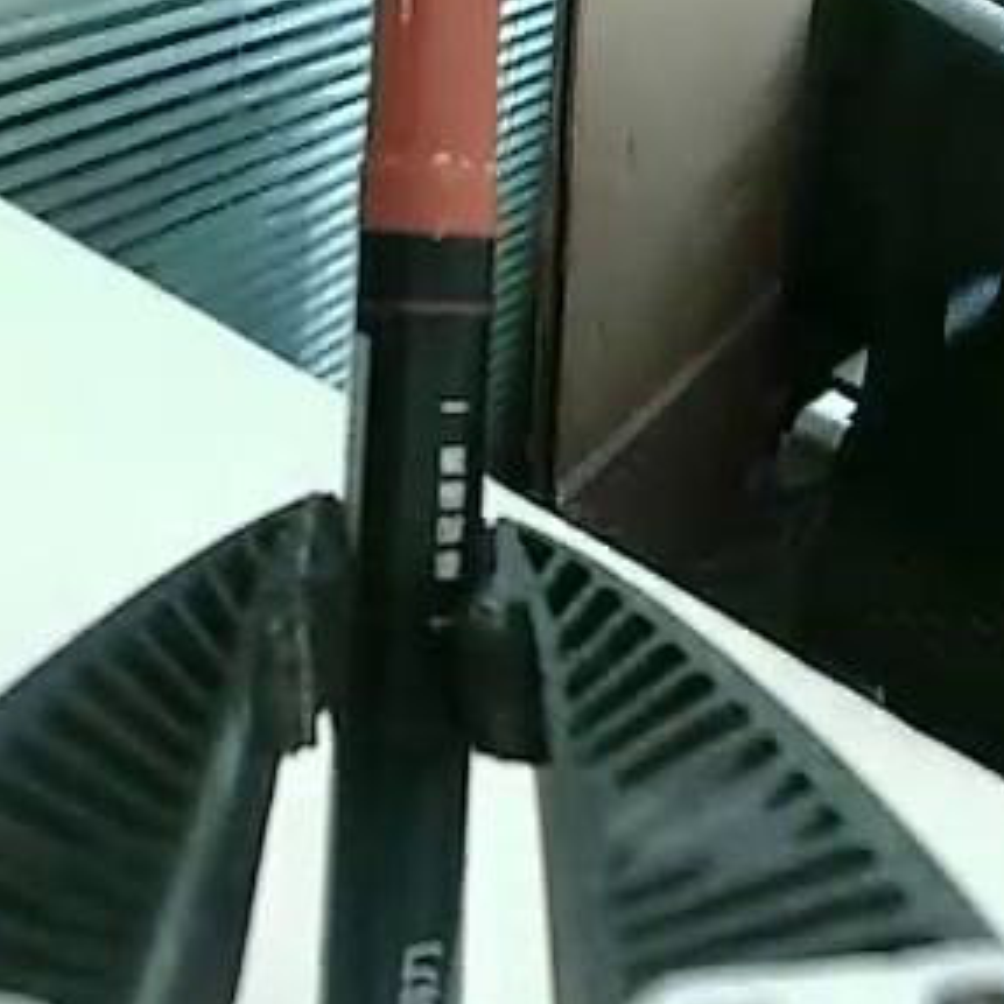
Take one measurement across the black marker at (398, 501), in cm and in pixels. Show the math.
True size ≈ 1.1 cm
Endpoints: (348, 499), (481, 506)
Size in the image = √((481 − 348)² + (506 − 499)²) = 133 px
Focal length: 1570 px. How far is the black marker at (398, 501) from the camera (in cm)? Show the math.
Distance = focal length × true size ÷ size in the image = 1570 × 1.1 ÷ 133 = 13.0 cm
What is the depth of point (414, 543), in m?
0.13
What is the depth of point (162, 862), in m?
0.09
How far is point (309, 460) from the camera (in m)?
0.56
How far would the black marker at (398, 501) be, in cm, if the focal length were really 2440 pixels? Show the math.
Distance = focal length × true size ÷ size in the image = 2440 × 1.1 ÷ 133 = 20.2 cm
